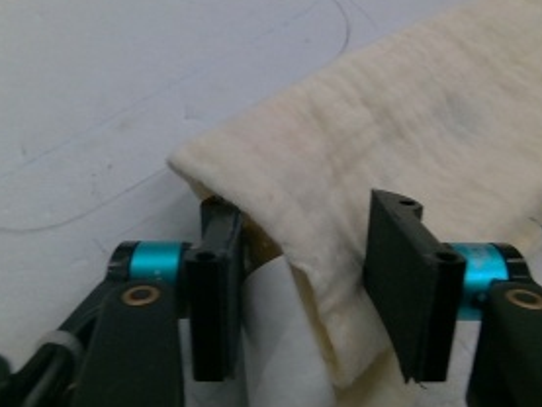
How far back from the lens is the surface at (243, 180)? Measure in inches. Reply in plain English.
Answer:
The z-distance from the camera to the surface at (243, 180) is 3.3 in.
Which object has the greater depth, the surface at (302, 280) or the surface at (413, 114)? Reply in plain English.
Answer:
Comparing the surface at (413, 114) and the surface at (302, 280), the more distant object is the surface at (413, 114).
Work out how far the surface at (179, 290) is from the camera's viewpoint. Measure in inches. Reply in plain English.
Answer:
The z-distance from the camera to the surface at (179, 290) is 2.9 in.
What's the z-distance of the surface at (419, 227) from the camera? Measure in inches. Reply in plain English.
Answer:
From the lens, the surface at (419, 227) is about 3.0 in away.
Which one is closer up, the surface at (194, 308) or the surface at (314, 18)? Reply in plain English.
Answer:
Comparing the surface at (194, 308) and the surface at (314, 18), the smaller distance from the camera belongs to the surface at (194, 308).
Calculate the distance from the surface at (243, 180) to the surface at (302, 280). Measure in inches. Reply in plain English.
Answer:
Taking depth into account, the surface at (243, 180) and the surface at (302, 280) are 0.9 in apart.
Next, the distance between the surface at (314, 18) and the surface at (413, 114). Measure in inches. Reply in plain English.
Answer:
A string stretched from the surface at (314, 18) to the surface at (413, 114) would measure 3.0 in.
